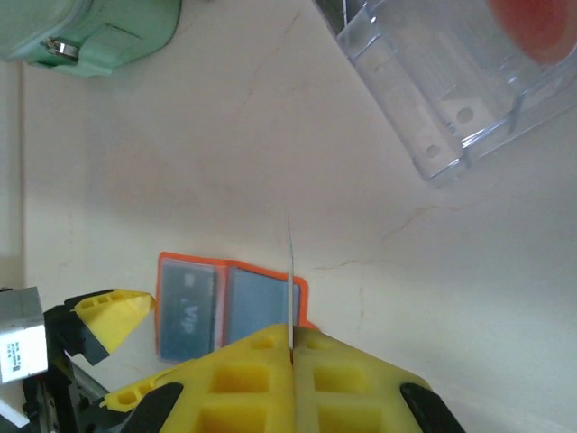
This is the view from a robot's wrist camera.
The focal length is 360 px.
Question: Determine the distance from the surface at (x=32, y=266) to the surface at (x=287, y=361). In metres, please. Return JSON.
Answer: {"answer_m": 0.709}

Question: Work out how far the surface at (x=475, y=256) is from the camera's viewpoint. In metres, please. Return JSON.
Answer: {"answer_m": 0.188}

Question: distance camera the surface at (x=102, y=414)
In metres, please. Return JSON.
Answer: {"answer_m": 0.209}

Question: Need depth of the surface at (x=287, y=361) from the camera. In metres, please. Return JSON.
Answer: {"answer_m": 0.072}

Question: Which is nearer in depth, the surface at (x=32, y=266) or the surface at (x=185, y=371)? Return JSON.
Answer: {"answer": "surface at (x=185, y=371)"}

